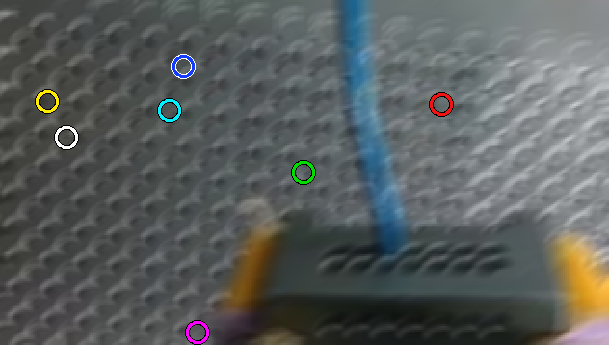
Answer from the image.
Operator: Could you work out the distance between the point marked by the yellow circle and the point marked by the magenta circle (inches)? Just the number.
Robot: 6.4
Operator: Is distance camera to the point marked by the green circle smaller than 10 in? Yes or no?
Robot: no
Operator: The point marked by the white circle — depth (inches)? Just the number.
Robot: 19.2
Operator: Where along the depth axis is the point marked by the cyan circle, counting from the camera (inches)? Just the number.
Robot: 18.6
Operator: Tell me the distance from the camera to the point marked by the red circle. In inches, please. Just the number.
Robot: 17.9
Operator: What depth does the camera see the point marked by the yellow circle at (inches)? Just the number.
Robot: 18.8
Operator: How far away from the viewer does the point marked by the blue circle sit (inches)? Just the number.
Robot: 18.2
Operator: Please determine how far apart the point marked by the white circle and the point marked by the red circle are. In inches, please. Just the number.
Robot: 8.4
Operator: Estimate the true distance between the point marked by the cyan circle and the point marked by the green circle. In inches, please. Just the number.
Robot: 3.2
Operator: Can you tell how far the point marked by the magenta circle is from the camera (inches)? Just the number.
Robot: 20.5
